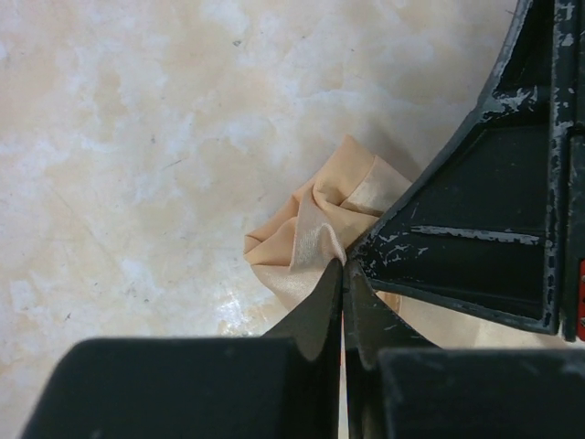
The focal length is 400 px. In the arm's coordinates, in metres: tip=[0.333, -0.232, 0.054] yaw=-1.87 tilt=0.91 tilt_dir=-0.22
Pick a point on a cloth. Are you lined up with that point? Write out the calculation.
Cloth: pixel (342, 200)
Where the gripper would land, going straight down: (352, 263)
Offset right in the picture ≈ -0.002 m
Offset up in the picture ≈ 0.028 m
Picture right, in the arm's axes = (cos(yaw), sin(yaw)) = (cos(-1.87), sin(-1.87)) = (-0.295, -0.956)
Picture up, in the arm's axes = (-sin(yaw), cos(yaw)) = (0.956, -0.295)
Move = offset right · picture right + offset up · picture up = -0.002 · (-0.295, -0.956) + 0.028 · (0.956, -0.295) = (0.027, -0.006) m
New position = tip + move = (0.333, -0.232) + (0.027, -0.006) = (0.360, -0.238) m
Distance to move = √(0.027² + (-0.006)²) = 0.028 m
Lined up (within 0.02 m)? 0.028 ≥ 0.02, so no
